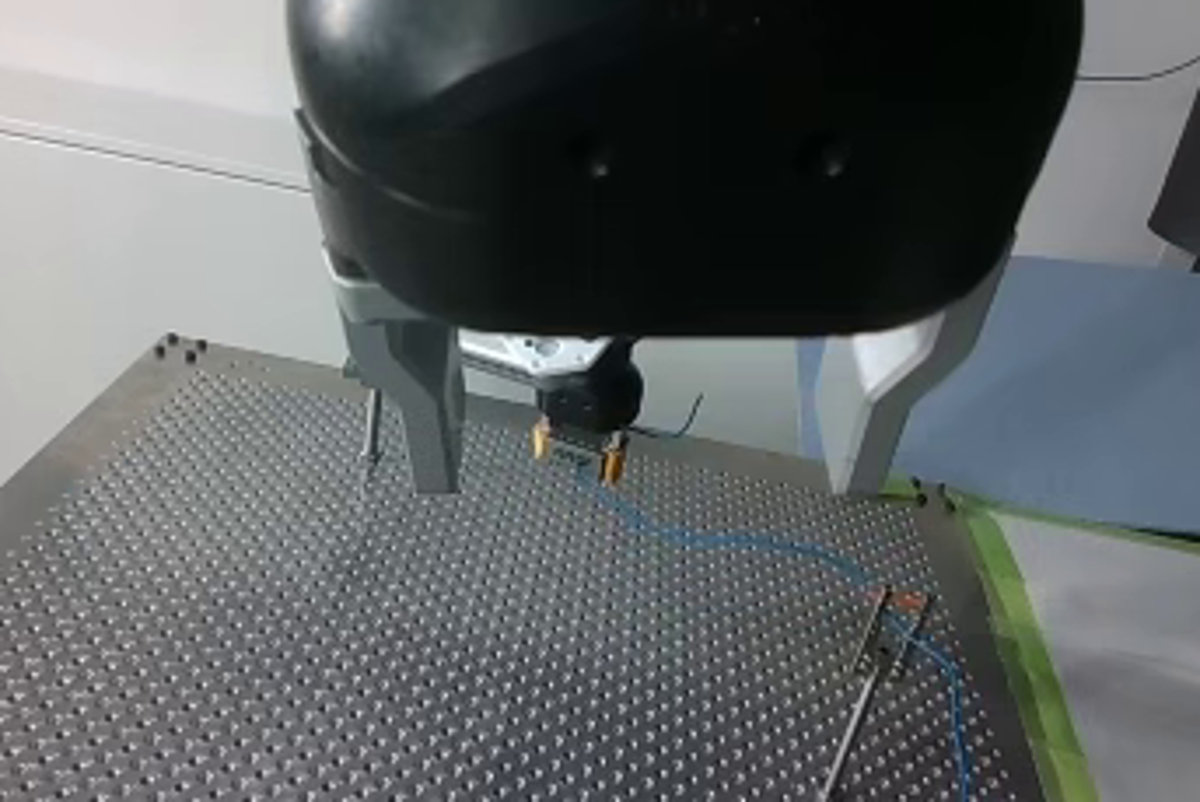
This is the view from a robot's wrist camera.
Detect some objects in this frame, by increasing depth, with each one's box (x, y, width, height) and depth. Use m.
- green tape: [959, 504, 140, 298]; 0.766 m
- blue cable: [574, 466, 399, 336]; 0.935 m
- metal rod: [360, 389, 21, 77]; 0.942 m

